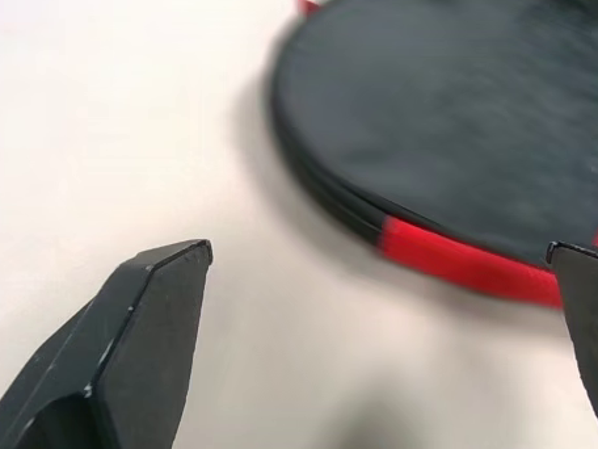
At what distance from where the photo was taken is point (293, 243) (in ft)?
0.546

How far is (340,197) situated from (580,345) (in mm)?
88

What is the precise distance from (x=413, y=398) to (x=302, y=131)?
3.66 inches

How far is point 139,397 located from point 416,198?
105 millimetres

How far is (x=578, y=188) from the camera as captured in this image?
0.513 ft

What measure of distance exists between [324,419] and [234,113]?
0.431 feet

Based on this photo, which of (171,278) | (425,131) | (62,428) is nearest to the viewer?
(62,428)

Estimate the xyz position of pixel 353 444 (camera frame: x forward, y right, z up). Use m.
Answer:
(0.123, 0.013, -0.052)

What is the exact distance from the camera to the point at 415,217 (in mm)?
147

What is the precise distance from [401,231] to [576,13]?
158mm

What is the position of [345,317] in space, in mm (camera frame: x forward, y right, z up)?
(146, 13, -26)

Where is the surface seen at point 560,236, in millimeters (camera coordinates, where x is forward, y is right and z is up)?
(141, 74, -4)

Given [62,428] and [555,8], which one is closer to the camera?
[62,428]

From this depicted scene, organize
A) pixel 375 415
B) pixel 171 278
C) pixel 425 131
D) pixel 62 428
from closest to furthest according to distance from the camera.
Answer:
pixel 62 428 < pixel 171 278 < pixel 375 415 < pixel 425 131

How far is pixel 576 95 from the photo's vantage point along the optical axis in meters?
0.187

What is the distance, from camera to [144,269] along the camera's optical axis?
0.079 metres

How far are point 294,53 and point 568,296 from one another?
14.9 centimetres

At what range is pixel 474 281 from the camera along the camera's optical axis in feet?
0.462

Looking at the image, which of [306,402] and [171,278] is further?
[306,402]

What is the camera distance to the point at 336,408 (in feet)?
0.420

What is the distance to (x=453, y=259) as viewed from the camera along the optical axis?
5.55 inches

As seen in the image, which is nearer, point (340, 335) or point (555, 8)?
point (340, 335)

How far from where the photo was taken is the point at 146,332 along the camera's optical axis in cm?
7.2
